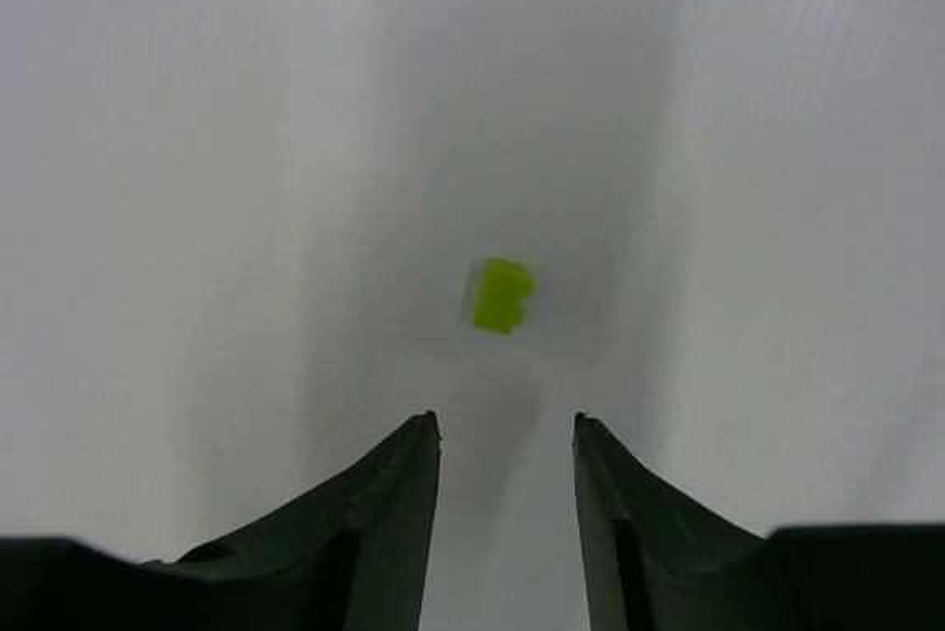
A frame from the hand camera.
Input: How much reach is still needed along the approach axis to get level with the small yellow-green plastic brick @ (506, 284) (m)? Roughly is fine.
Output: 0.03 m
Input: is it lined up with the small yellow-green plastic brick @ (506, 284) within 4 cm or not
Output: yes
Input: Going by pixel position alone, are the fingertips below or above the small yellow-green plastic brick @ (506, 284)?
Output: below
